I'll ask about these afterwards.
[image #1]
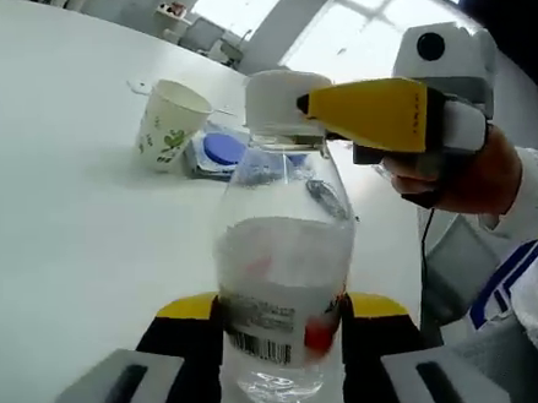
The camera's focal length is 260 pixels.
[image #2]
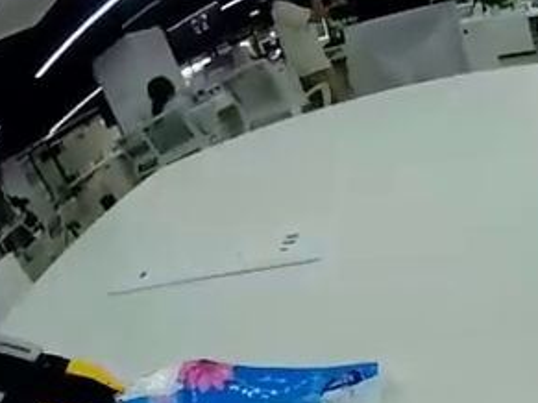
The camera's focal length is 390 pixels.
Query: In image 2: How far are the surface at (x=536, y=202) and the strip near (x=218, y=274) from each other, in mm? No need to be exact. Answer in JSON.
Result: {"estimate_mm": 272}
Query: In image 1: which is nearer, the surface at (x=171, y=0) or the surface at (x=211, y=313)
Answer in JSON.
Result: {"estimate": "surface at (x=211, y=313)"}
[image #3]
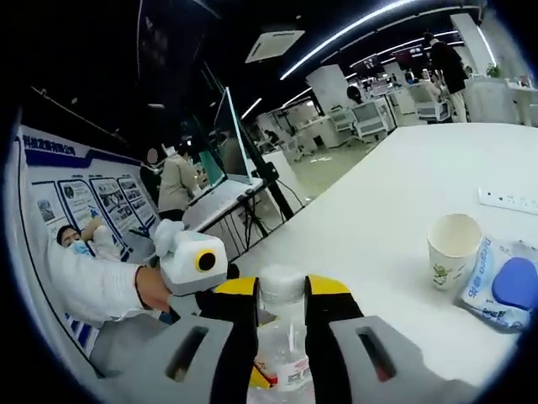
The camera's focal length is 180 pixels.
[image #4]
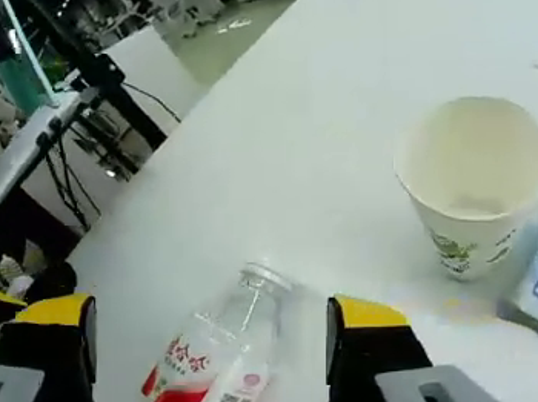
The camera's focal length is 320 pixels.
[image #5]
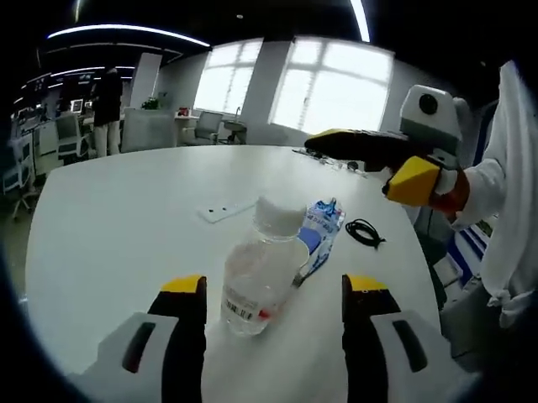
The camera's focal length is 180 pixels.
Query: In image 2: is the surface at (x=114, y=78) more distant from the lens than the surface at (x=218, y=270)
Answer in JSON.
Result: {"estimate": true}
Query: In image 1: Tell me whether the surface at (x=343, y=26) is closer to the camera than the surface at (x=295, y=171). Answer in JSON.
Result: {"estimate": false}
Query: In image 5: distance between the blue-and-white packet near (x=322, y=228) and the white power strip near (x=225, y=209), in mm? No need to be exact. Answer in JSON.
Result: {"estimate_mm": 237}
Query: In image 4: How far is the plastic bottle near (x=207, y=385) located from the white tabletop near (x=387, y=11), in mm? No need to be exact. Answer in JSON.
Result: {"estimate_mm": 455}
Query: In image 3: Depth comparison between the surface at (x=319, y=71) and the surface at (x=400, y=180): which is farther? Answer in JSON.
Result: {"estimate": "surface at (x=319, y=71)"}
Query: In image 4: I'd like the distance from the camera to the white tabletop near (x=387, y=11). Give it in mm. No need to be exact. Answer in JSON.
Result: {"estimate_mm": 367}
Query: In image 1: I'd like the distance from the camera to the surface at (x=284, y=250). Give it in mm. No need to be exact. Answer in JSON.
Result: {"estimate_mm": 81}
